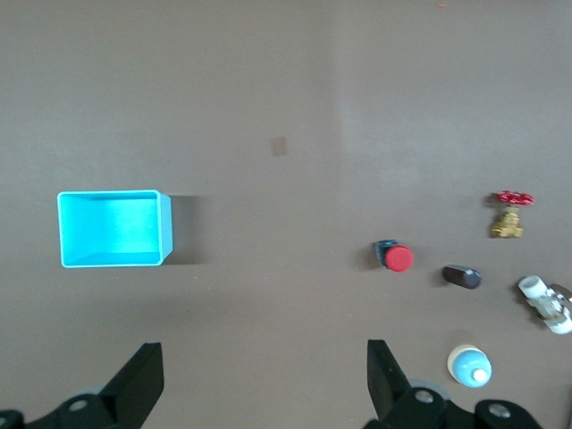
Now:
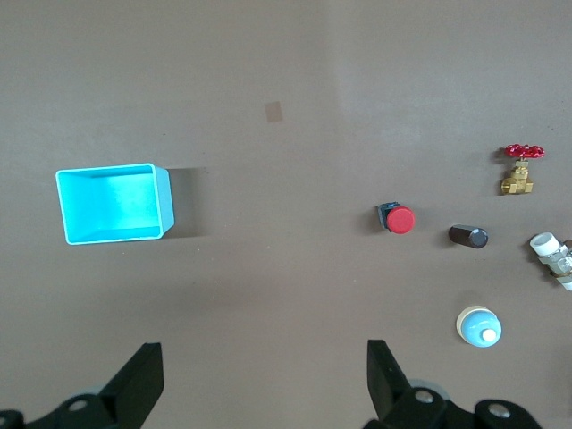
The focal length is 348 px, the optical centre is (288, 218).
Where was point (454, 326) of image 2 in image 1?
[445, 365]
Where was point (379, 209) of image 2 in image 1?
[376, 246]
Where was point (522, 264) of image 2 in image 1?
[511, 306]
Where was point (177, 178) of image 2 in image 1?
[179, 205]
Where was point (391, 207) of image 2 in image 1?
[389, 245]
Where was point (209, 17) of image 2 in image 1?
[222, 53]
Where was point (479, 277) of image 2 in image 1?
[470, 317]
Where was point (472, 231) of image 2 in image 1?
[465, 272]
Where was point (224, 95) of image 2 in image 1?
[232, 127]
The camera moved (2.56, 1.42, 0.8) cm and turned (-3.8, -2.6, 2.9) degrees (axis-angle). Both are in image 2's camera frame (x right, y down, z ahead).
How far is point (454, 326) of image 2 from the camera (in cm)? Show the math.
In image 1: (445, 365)
Lens distortion: small
Without the rotation = (445, 365) rotated by (3.8, 2.6, -2.9) degrees = (467, 333)
Parallax in x = 467 - 454 = 13 px
Pixels from centre = 467 - 288 = 179 px
Depth = (focal length · move right - pixels from centre · move ahead) / parallax = (348 · 2.56 - 179 · 0.8) / 13 = (890.88 - 143.2) / 13 = 747.68 / 13 = 57.5 cm
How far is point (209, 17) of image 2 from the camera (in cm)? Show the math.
In image 1: (222, 53)
Lens distortion: small
Without the rotation = (222, 53) rotated by (3.8, 2.6, -2.9) degrees = (227, 29)
Parallax in x = 227 - 209 = 18 px
Pixels from centre = 227 - 288 = -61 px
Depth = (focal length · move right - pixels from centre · move ahead) / parallax = (348 · 2.56 - (-61) · 0.8) / 18 = (890.88 - (-48.8)) / 18 = 939.68 / 18 = 52.2 cm
